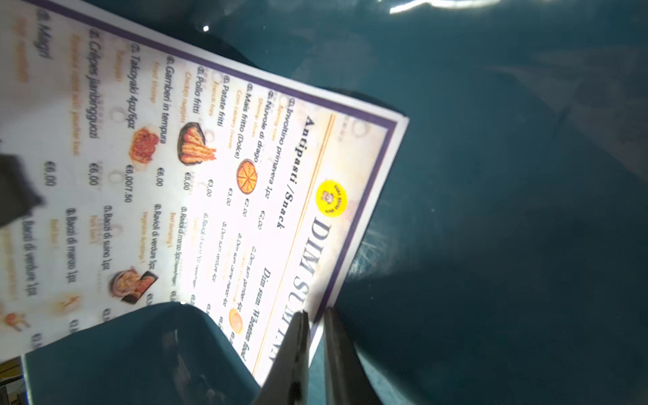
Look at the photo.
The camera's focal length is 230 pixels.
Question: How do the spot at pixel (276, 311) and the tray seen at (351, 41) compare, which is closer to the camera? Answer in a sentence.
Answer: When the spot at pixel (276, 311) and the tray seen at (351, 41) are compared by distance to the camera, the closer is the tray seen at (351, 41).

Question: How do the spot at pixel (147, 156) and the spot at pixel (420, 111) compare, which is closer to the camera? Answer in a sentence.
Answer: When the spot at pixel (147, 156) and the spot at pixel (420, 111) are compared by distance to the camera, the closer is the spot at pixel (420, 111).

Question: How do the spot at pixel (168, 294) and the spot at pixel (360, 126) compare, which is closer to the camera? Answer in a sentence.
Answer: When the spot at pixel (168, 294) and the spot at pixel (360, 126) are compared by distance to the camera, the closer is the spot at pixel (360, 126).

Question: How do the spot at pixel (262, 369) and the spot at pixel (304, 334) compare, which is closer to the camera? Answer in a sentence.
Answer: When the spot at pixel (262, 369) and the spot at pixel (304, 334) are compared by distance to the camera, the closer is the spot at pixel (304, 334).

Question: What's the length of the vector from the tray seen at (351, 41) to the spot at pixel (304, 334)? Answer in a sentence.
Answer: A string stretched from the tray seen at (351, 41) to the spot at pixel (304, 334) would measure 9.8 centimeters.

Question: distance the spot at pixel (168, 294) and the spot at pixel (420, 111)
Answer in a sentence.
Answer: The distance from the spot at pixel (168, 294) to the spot at pixel (420, 111) is 16.9 centimeters.

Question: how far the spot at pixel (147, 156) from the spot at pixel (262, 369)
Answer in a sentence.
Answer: distance from the spot at pixel (147, 156) to the spot at pixel (262, 369) is roughly 12.2 centimeters

